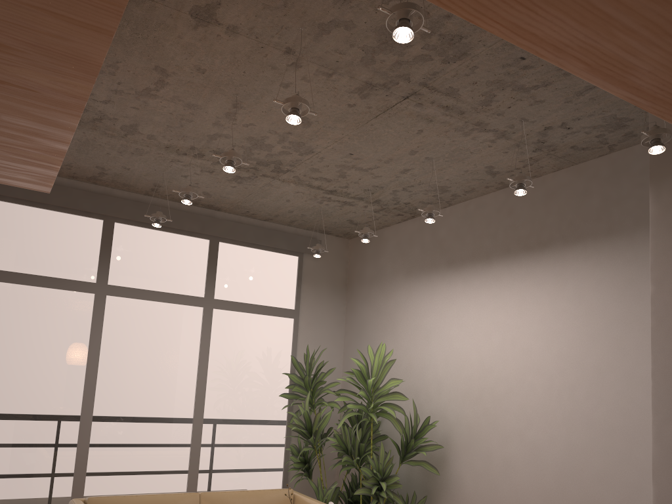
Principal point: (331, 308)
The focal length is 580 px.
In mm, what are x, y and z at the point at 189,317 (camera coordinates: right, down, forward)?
(-1398, 95, 5685)

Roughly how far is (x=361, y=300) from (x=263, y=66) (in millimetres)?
3539

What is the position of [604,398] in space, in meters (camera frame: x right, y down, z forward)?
(1.78, 0.59, 3.78)

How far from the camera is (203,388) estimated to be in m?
5.70

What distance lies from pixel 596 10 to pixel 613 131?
2.29 m

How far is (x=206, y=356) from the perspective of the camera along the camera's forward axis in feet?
18.8

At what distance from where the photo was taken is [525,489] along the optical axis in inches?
166

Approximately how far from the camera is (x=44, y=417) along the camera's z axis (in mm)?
4964

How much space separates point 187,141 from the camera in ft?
13.8

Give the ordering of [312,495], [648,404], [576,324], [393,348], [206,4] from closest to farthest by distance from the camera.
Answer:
[206,4]
[648,404]
[576,324]
[393,348]
[312,495]

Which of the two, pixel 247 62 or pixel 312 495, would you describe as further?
pixel 312 495

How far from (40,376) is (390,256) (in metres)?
3.47

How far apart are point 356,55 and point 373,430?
3337 mm

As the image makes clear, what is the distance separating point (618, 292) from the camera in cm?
378

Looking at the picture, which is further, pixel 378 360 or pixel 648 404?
pixel 378 360

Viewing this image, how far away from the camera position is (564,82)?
3101 millimetres

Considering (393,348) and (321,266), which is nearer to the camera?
(393,348)

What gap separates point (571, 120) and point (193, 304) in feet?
12.3

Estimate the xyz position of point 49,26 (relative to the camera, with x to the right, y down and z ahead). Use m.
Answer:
(-0.75, -0.75, 1.55)

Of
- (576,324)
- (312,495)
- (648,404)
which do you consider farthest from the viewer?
(312,495)

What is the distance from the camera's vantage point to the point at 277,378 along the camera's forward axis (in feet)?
20.1

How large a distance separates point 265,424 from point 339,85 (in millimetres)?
3752

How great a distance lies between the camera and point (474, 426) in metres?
4.73
